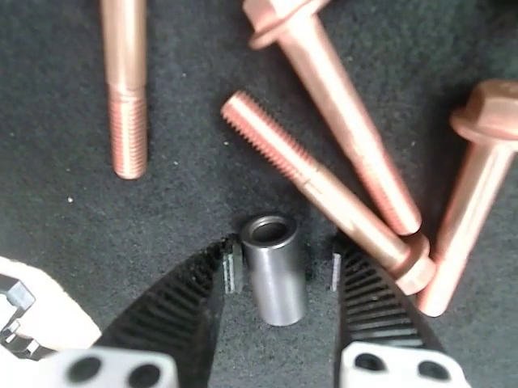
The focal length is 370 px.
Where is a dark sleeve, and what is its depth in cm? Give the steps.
Position in the image: (277, 278)
Endpoints: (265, 215), (290, 324)
Size in pixels = sqrt((290 - 265)**2 + (324 - 215)**2) = 112 px
Real size ~ 4.0 cm
Depth = focal length * real size / size in pixels = 370 * 4.0 / 112 = 13.2 cm
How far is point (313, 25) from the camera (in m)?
0.091
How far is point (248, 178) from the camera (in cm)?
12.7
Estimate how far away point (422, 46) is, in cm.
9.8
